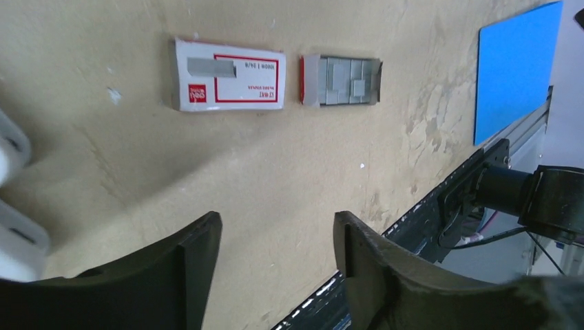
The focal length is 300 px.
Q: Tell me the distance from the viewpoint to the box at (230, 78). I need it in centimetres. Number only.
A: 17.2
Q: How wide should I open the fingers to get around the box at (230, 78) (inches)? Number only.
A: 1.4
